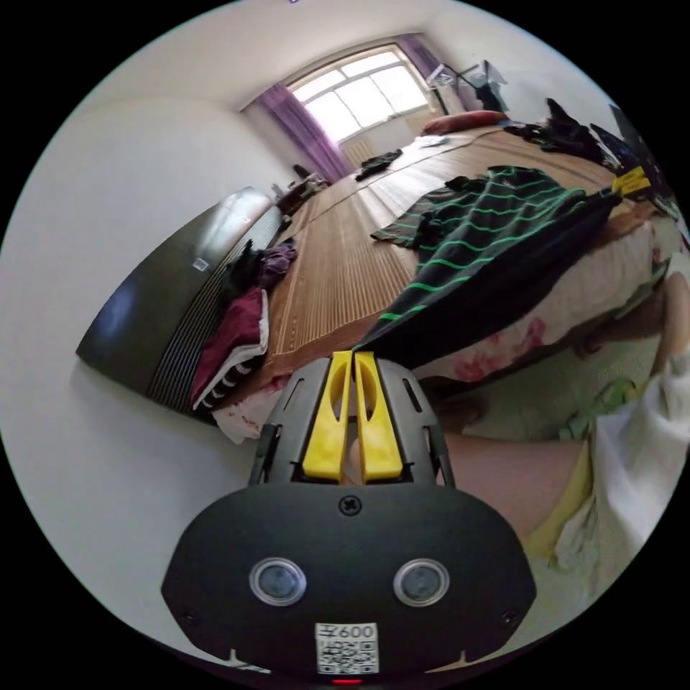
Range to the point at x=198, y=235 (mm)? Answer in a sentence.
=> Along the camera's viewing axis, the point at x=198, y=235 is 1205 mm out.
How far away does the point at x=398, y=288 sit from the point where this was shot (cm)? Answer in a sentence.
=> Along the camera's viewing axis, the point at x=398, y=288 is 52.2 cm out.
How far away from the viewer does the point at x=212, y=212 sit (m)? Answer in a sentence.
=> Relative to the camera, the point at x=212, y=212 sits at a depth of 1.382 m.
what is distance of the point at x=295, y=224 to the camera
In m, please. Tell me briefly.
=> The depth of the point at x=295, y=224 is 1.772 m.
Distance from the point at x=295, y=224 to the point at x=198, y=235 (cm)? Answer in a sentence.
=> A straight line from the point at x=198, y=235 to the point at x=295, y=224 would be 93.7 cm long.
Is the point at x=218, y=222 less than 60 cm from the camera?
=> No
